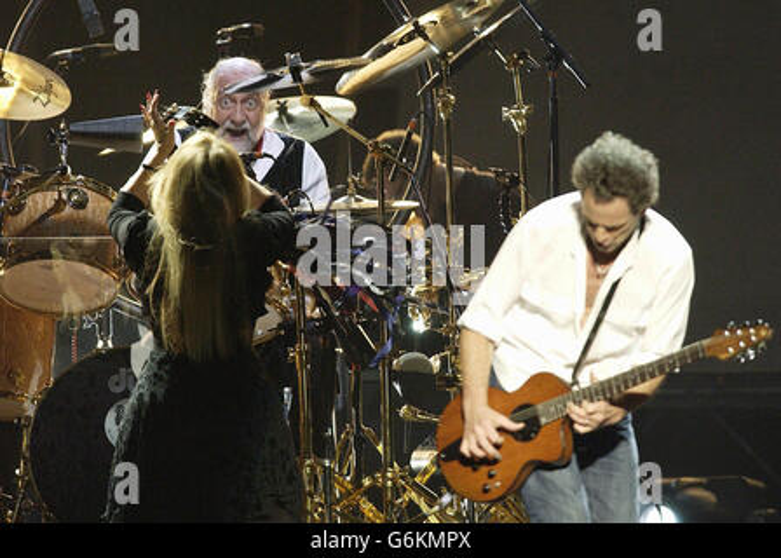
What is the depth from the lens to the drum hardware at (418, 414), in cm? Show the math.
Edge pixels: (398, 409), (437, 422)
Actual size across the line of sight ≈ 21.9 cm
Apparent size = √((437 - 398)² + (422 - 409)²) = 41 px
Focal length ≈ 2210 px
Distance = focal length × actual size / apparent size = 2210 × 21.9 / 41 = 1180.5 cm
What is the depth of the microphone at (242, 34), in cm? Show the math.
Edge pixels: (214, 39), (263, 26)
Actual size across the line of sight ≈ 26.5 cm
Apparent size = √((263 - 214)² + (39 - 26)²) = 51 px
Distance = focal length × actual size / apparent size = 2210 × 26.5 / 51 = 1148.3 cm
